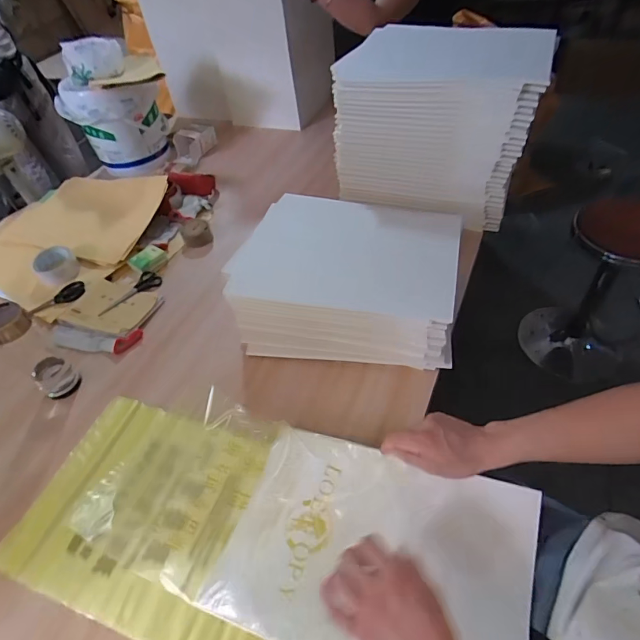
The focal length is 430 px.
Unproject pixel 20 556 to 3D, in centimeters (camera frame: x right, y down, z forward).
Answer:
(-41.2, 32.5, 59.0)

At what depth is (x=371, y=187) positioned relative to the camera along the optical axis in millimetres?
1013

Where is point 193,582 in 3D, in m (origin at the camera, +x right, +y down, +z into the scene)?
(-0.161, 0.334, 0.546)

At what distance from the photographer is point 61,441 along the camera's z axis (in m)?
0.738

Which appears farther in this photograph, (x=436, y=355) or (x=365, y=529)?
(x=436, y=355)

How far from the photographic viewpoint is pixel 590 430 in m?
0.495

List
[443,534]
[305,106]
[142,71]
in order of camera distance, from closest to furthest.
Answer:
[443,534], [142,71], [305,106]

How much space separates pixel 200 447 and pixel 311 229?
45.7cm

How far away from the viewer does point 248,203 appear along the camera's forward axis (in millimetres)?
1171

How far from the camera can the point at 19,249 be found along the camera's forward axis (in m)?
1.039

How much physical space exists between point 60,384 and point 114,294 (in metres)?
0.239

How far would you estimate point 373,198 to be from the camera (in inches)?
40.84

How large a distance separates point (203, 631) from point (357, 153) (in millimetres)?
894

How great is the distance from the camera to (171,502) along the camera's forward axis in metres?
0.623

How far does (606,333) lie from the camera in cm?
167.5

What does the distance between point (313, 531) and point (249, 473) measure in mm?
125

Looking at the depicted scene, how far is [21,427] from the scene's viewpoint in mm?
726

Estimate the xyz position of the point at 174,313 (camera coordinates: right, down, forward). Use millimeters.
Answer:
(-307, -14, 902)

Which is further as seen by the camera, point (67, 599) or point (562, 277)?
point (562, 277)

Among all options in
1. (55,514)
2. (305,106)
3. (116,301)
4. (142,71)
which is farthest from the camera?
(305,106)

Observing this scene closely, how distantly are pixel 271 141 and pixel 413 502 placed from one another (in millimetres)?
1168

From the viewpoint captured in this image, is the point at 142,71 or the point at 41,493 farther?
the point at 142,71

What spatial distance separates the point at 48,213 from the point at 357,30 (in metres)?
0.988
